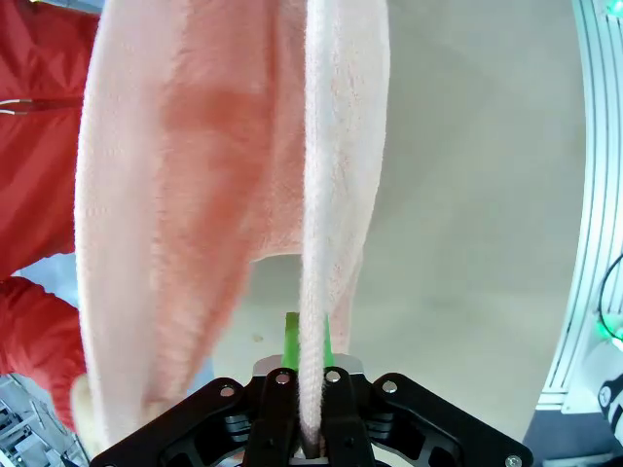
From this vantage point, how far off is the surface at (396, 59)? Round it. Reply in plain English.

Close to 0.44 m.

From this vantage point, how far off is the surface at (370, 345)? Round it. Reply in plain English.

Close to 0.53 m.

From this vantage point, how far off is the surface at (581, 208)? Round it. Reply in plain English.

Close to 0.39 m.

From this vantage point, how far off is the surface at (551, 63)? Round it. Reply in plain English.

Close to 0.37 m.

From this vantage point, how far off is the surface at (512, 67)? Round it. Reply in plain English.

Close to 0.39 m.

